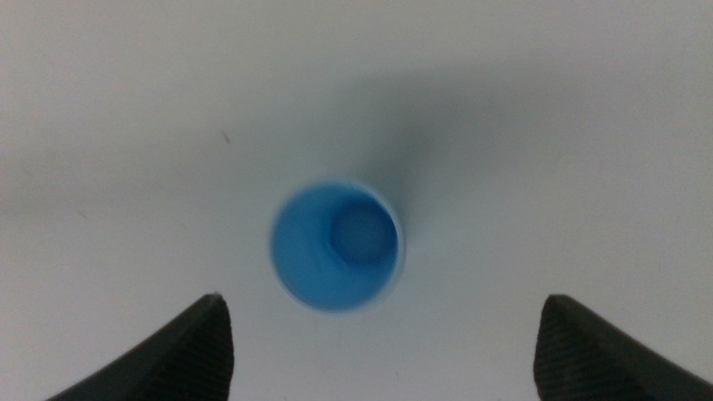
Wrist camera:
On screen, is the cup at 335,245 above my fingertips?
yes
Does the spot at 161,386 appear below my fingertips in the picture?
yes
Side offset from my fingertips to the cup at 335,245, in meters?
left 0.019 m
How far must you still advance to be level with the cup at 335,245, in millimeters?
~187 mm
